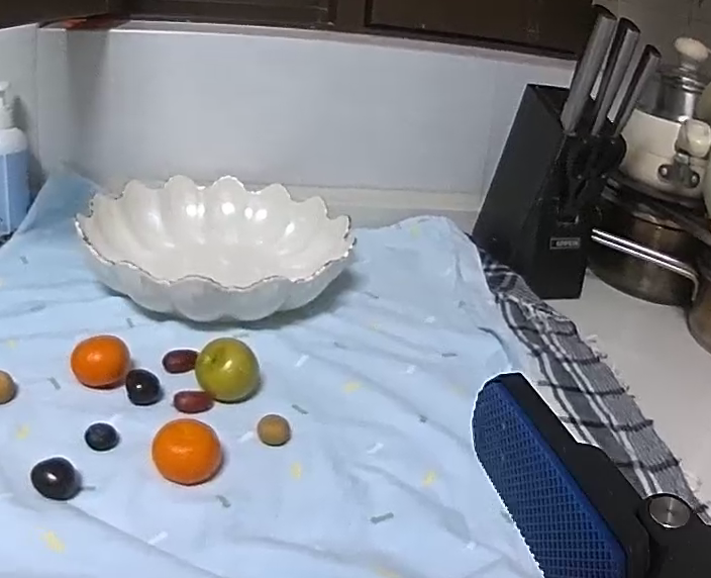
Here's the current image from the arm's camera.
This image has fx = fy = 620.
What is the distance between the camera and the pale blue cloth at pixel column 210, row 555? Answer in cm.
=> 33.2 cm
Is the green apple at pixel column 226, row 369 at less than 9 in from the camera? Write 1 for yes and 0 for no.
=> 0
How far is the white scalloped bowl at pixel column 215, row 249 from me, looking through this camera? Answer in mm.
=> 694 mm
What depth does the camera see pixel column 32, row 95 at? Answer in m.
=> 0.642 m
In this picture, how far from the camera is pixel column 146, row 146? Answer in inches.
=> 27.9 in
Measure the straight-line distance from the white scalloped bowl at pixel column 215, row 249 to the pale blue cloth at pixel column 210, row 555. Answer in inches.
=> 16.6 in
